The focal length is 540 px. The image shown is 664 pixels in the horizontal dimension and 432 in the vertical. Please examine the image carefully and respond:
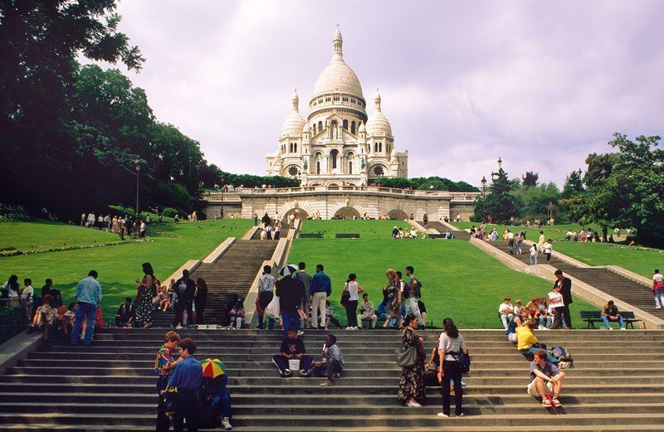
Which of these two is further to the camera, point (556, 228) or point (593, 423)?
point (556, 228)

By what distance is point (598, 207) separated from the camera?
32.2 meters

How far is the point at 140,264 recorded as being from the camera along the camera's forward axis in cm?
2064

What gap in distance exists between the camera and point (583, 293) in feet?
57.8

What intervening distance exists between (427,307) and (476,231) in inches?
789

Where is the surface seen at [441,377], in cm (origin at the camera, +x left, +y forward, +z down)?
(-172, 847, 255)

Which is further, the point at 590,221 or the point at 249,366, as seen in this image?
the point at 590,221

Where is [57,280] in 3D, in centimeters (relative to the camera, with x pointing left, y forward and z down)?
(866, 1694, 204)

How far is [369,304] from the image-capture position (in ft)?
40.9

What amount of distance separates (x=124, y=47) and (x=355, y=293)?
11.9 meters

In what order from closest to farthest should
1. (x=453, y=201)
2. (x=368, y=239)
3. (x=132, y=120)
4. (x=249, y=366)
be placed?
(x=249, y=366) < (x=368, y=239) < (x=132, y=120) < (x=453, y=201)

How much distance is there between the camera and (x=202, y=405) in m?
7.48

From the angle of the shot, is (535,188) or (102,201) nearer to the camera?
(102,201)

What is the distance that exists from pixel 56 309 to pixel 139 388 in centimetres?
291

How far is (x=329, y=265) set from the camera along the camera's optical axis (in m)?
21.3

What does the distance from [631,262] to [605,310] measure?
1232 cm

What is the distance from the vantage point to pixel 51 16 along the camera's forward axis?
16.2 metres

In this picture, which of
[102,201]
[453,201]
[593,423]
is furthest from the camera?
[453,201]

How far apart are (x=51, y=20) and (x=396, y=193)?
42548 millimetres

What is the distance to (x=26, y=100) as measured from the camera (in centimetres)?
1773

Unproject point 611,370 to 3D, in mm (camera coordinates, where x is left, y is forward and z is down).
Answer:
(-5265, 10117, 2910)

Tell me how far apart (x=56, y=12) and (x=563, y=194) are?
6256 cm

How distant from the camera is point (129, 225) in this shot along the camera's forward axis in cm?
2927
